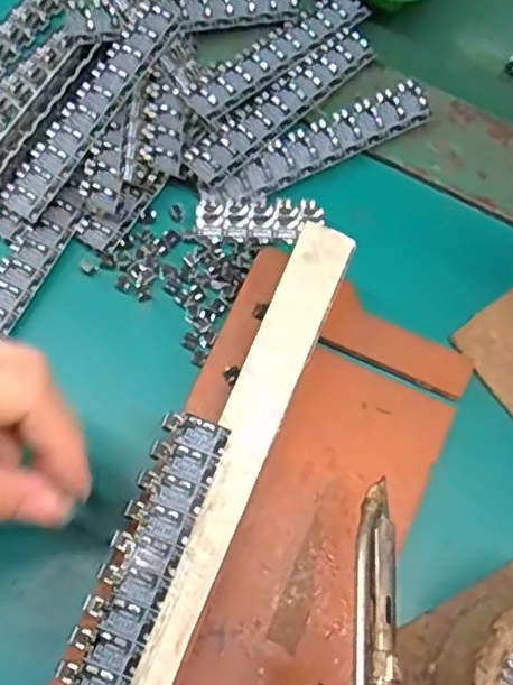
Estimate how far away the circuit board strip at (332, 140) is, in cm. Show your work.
Endpoints: (208, 194), (425, 96)
Actual span ~ 10.5 cm
Span in the image = sqrt((425 - 208)**2 + (194 - 96)**2) = 238 px
Focal length ~ 710 px
Distance = focal length * actual span / span in the image = 710 * 10.5 / 238 = 31.3 cm
